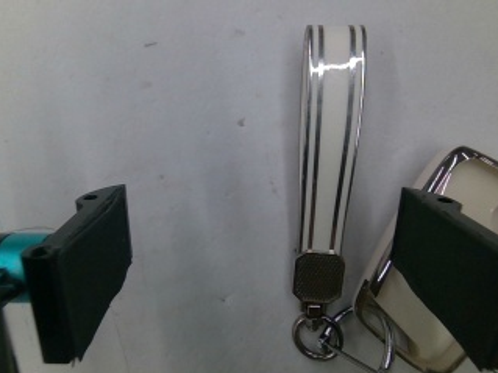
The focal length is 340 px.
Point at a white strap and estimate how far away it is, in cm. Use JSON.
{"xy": [330, 133], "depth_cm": 10.2}
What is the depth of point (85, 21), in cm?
12.7
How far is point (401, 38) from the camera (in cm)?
11.5
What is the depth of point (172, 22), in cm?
12.4
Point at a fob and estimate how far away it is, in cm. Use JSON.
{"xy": [490, 200], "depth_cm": 10.4}
